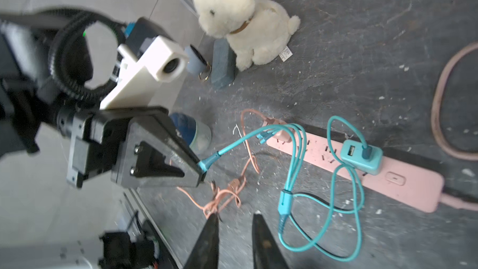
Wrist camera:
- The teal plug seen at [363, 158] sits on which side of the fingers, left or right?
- right
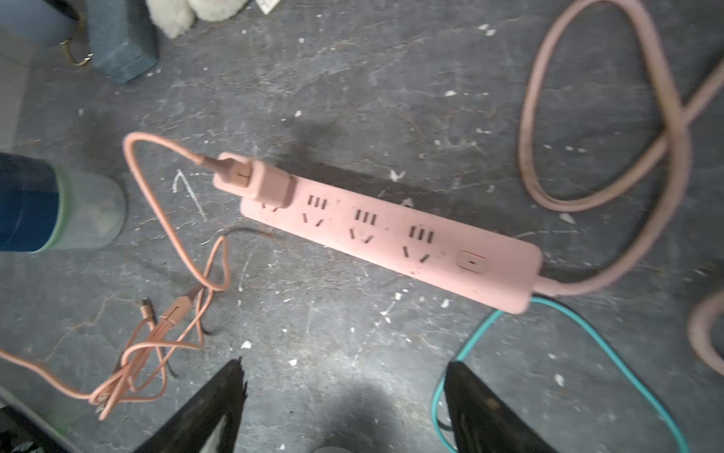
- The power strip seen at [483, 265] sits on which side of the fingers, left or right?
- right
